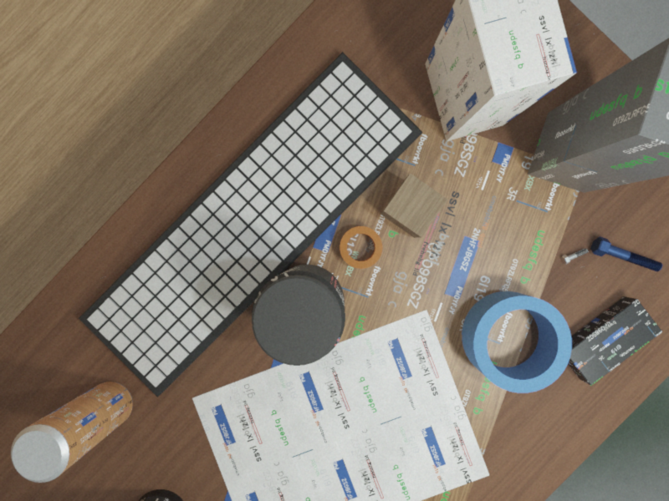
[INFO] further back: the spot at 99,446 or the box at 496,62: the spot at 99,446
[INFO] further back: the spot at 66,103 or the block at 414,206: the spot at 66,103
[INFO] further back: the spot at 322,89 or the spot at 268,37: the spot at 268,37
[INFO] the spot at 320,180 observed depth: 517 mm
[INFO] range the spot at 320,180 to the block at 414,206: 112 mm
